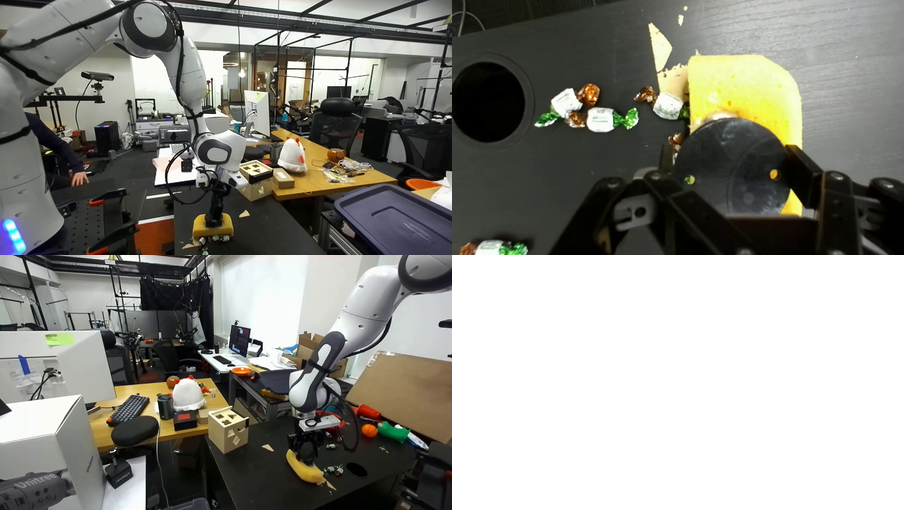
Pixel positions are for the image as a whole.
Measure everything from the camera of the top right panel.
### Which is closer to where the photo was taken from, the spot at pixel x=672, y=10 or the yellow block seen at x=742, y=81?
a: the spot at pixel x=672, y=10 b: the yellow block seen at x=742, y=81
b: the yellow block seen at x=742, y=81

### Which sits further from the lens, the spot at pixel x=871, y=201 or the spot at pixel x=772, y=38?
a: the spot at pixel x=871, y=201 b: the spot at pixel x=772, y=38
b: the spot at pixel x=772, y=38

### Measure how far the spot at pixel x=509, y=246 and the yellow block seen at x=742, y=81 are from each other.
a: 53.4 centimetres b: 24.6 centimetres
b: 24.6 centimetres

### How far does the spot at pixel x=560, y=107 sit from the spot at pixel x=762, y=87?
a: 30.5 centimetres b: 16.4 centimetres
b: 16.4 centimetres

